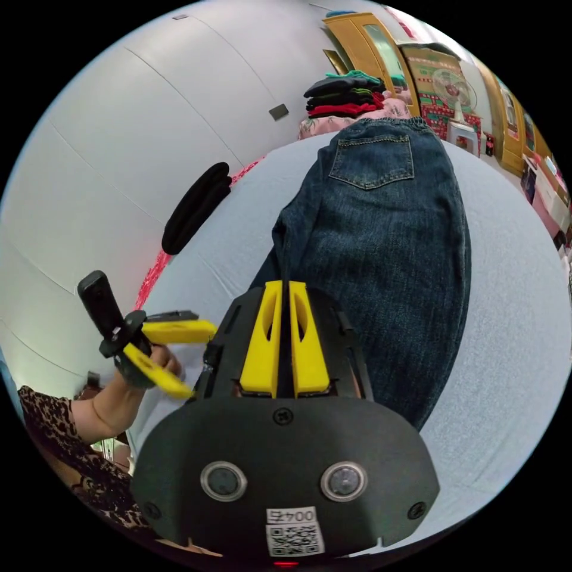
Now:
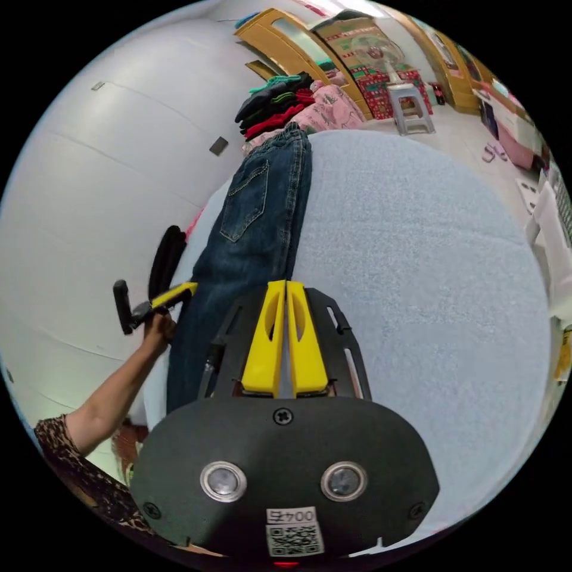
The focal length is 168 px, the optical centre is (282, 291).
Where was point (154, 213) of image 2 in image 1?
[191, 153]
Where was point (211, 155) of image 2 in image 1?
[269, 118]
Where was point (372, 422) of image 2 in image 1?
on the gripper
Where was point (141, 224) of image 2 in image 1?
[173, 159]
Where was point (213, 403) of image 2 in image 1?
on the gripper
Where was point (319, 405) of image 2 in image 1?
on the gripper
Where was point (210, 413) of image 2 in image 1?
on the gripper
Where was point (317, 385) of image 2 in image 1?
on the gripper
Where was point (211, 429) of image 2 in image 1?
on the gripper
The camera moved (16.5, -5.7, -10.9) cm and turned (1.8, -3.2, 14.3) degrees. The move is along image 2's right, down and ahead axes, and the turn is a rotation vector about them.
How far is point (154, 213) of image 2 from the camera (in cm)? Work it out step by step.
Match in image 1: (191, 153)
Lens distortion: too large to triangulate
Depth: about 62.3 cm
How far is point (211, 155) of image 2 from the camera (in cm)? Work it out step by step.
Match in image 1: (269, 118)
Lens distortion: too large to triangulate
Depth: about 74.5 cm
